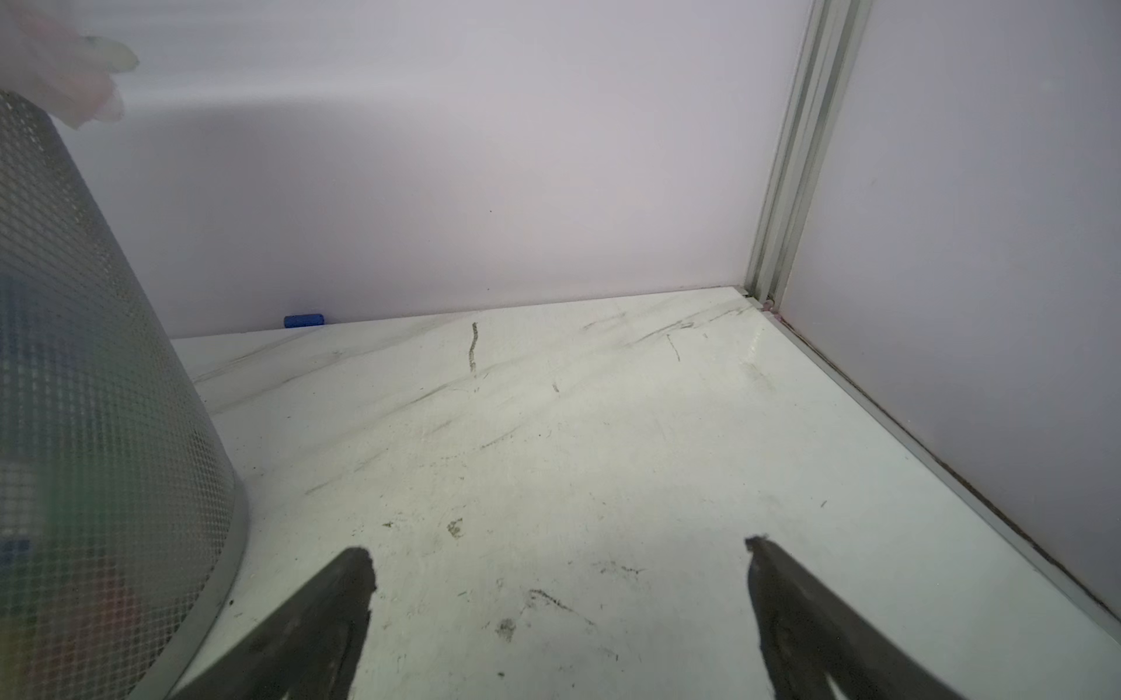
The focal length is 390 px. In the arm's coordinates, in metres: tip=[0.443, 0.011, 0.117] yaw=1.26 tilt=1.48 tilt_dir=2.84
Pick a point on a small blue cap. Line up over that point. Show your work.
Small blue cap: at (304, 320)
Spot straight below the gripper: below the image
Offset right in the image ≈ -0.258 m
Offset up in the image ≈ 0.305 m
Image right, in the arm's axes = (cos(yaw), sin(yaw)) = (cos(1.26), sin(1.26)) = (0.306, 0.952)
Image up, in the arm's axes = (-sin(yaw), cos(yaw)) = (-0.952, 0.306)
Move = offset right × image right + offset up × image up = -0.258 × (0.306, 0.952) + 0.305 × (-0.952, 0.306) = (-0.369, -0.152) m
New position = tip + move = (0.443, 0.011) + (-0.369, -0.152) = (0.074, -0.141) m
Distance to move = √((-0.369)² + (-0.152)²) = 0.399 m
Lined up to begin with (within 0.02 m)? 0.399 ≥ 0.02, so no
